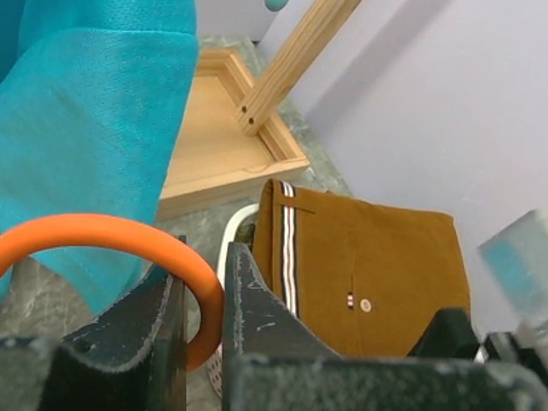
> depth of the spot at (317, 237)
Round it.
The spot at (317, 237) sits about 58 centimeters away.
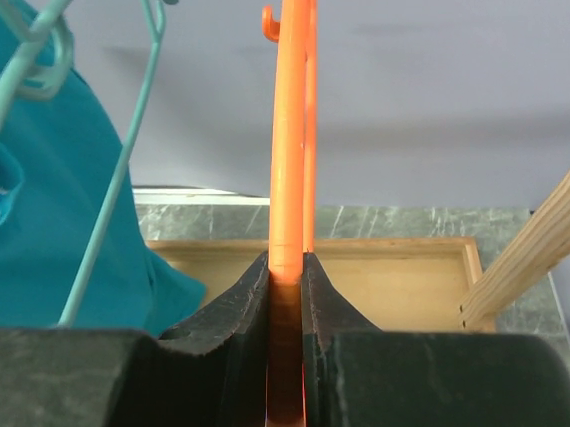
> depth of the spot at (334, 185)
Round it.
The spot at (334, 185) sits about 69 centimeters away.
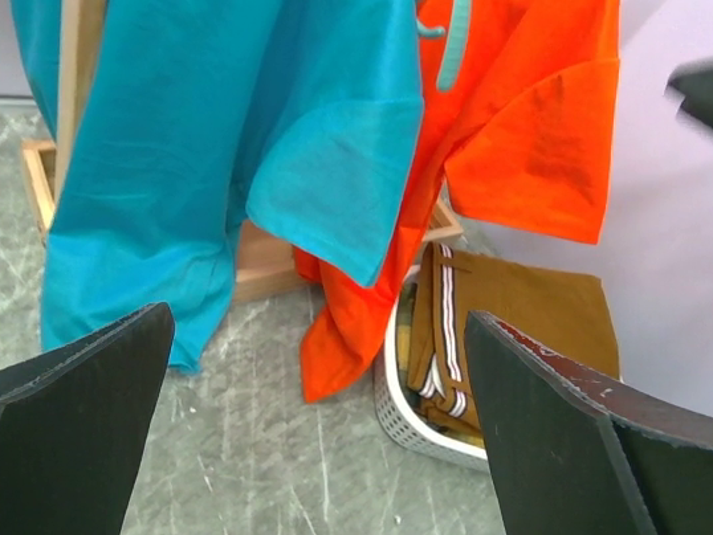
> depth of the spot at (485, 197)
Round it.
The spot at (485, 197) sits about 46 centimeters away.
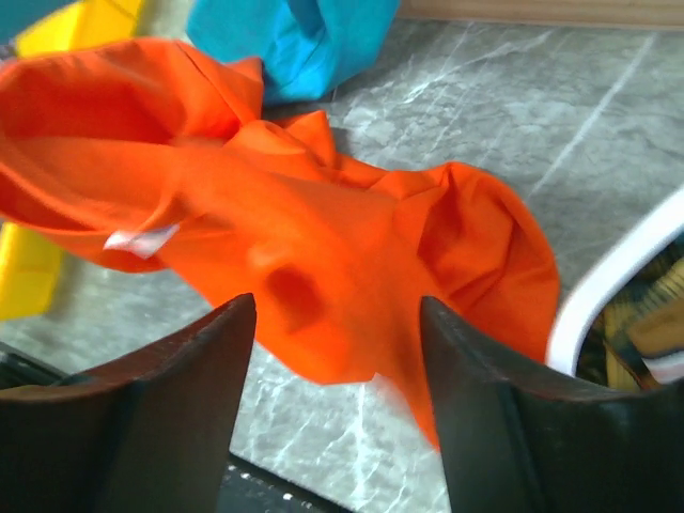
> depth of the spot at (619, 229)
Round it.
The spot at (619, 229) sits about 26 centimeters away.
